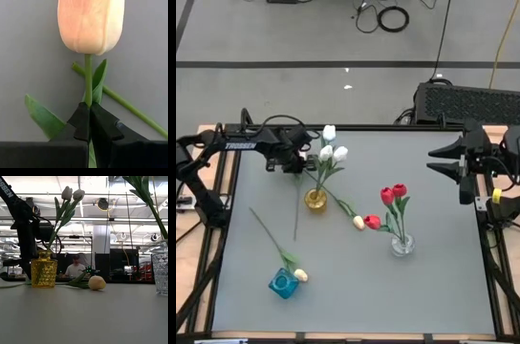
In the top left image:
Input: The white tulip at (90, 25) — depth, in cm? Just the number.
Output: 8.2
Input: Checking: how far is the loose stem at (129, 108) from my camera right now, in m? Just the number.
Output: 0.115
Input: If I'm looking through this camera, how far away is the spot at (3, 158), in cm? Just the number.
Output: 3.4
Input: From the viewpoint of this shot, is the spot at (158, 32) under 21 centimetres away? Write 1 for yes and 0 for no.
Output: 1
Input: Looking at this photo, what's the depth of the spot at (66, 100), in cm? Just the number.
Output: 10.3
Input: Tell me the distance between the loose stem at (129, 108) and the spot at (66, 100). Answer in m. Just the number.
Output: 0.048
